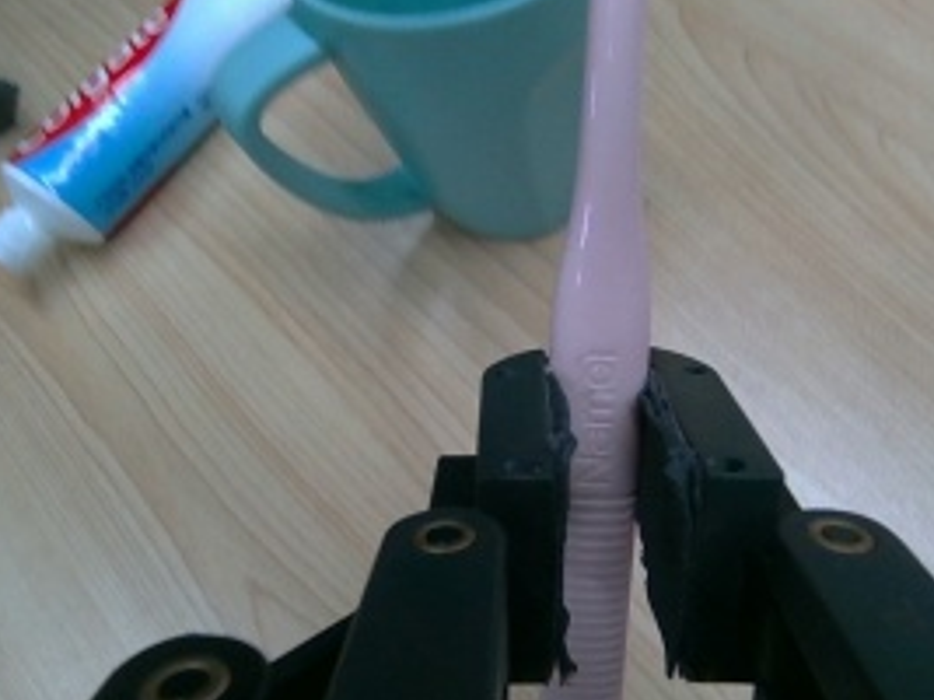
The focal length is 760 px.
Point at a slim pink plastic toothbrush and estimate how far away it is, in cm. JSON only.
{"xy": [603, 295], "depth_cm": 8.7}
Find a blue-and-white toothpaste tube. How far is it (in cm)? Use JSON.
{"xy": [127, 124], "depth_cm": 25.5}
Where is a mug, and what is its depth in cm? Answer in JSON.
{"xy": [449, 29], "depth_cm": 15.1}
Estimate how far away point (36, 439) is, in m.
0.25
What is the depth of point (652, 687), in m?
0.20
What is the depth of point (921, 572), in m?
0.07
